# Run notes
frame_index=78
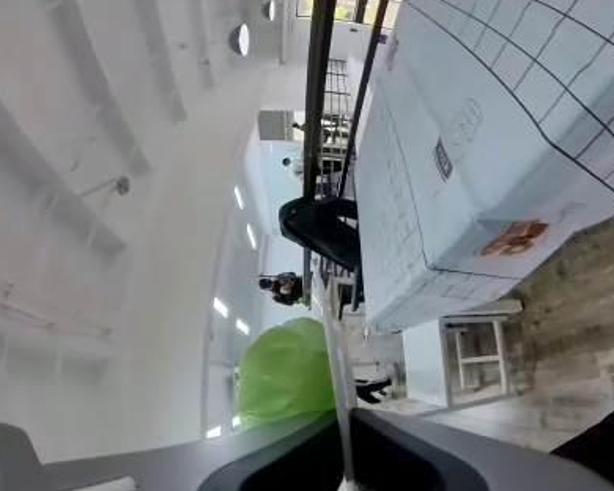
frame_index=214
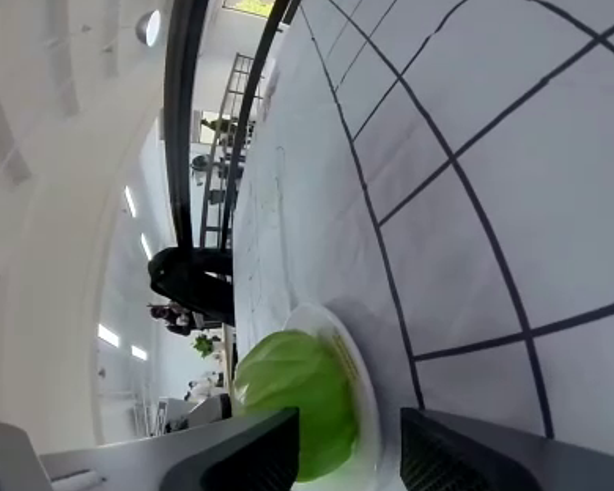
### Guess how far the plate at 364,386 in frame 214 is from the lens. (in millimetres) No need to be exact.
Somewhere near 106 mm.

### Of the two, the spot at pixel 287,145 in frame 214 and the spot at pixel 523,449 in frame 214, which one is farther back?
Farther: the spot at pixel 287,145 in frame 214

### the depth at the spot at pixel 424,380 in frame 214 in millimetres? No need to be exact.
Roughly 79 mm from the viewpoint.

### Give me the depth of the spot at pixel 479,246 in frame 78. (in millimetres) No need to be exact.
Close to 324 mm.

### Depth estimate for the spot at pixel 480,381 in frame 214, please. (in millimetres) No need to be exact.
The depth is 56 mm.

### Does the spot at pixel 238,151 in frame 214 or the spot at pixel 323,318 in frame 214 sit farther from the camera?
Looks like the spot at pixel 238,151 in frame 214.

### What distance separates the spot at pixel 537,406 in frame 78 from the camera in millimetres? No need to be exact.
Its depth is about 529 mm.

